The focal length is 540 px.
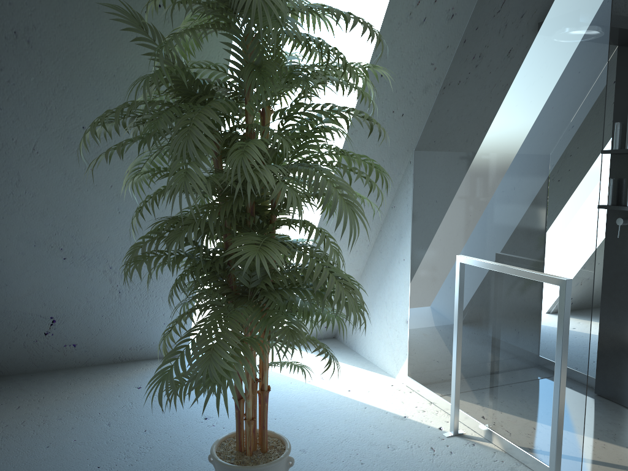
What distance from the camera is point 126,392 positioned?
306 centimetres

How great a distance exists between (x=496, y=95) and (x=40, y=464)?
8.28 ft

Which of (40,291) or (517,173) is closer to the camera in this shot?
(517,173)

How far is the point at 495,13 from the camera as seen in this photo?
7.86ft

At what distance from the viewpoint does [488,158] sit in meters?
2.47

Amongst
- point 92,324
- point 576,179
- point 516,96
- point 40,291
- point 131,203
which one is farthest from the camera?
point 92,324

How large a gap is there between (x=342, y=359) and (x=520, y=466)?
4.92 ft

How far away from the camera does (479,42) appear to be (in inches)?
98.4

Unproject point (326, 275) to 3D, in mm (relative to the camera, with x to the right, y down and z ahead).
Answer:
(35, 113, 1531)

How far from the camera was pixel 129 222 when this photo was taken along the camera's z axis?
2.78 meters

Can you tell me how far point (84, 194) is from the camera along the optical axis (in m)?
2.59

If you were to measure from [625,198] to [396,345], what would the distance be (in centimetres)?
149

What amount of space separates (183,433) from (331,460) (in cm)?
73

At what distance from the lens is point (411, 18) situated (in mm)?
2474

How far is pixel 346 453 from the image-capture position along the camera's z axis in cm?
241

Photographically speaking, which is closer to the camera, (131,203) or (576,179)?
(576,179)

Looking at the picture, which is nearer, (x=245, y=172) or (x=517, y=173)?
(x=245, y=172)

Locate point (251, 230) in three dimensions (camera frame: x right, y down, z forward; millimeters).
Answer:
(-206, -15, 1803)

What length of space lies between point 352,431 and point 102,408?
131 cm

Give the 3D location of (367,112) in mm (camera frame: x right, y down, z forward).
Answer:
(270, -625, 2763)

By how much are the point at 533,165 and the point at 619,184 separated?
1014mm

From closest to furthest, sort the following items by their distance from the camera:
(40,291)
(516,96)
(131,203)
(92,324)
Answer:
(516,96), (131,203), (40,291), (92,324)

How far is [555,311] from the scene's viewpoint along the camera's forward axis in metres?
2.14
